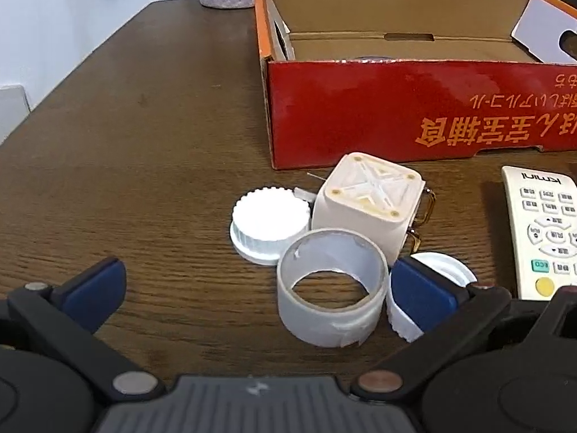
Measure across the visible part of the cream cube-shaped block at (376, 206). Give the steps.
Physical size ≈ 4.4 cm
Endpoints: (323, 183), (413, 222)
Size in the image = √((413 - 323)² + (222 - 183)²) = 98 px
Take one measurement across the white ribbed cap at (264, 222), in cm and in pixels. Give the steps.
Physical size ≈ 4.0 cm
Endpoints: (238, 252), (293, 192)
Size in the image = √((293 - 238)² + (252 - 192)²) = 81 px
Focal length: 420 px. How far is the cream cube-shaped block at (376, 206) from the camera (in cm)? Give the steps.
Depth = focal length × physical size / size in the image = 420 × 4.4 / 98 = 18.9 cm
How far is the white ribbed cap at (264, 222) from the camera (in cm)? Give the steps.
Depth = focal length × physical size / size in the image = 420 × 4.0 / 81 = 20.7 cm
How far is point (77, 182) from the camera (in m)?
0.257
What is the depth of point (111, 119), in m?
0.320
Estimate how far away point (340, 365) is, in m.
0.150
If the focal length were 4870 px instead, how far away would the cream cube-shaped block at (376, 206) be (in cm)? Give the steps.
Depth = focal length × physical size / size in the image = 4870 × 4.4 / 98 = 218.7 cm
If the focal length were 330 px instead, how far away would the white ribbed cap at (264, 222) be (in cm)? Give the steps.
Depth = focal length × physical size / size in the image = 330 × 4.0 / 81 = 16.3 cm
